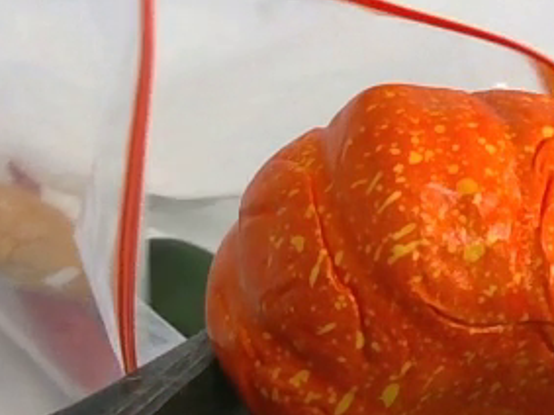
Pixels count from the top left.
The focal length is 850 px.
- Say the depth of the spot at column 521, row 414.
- approx. 12.0 centimeters
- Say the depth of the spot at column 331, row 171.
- approx. 12.2 centimeters
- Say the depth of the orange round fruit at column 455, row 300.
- approx. 11.2 centimeters
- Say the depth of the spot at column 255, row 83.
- approx. 47.3 centimeters
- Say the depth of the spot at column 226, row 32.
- approx. 47.4 centimeters
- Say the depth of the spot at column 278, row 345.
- approx. 12.1 centimeters
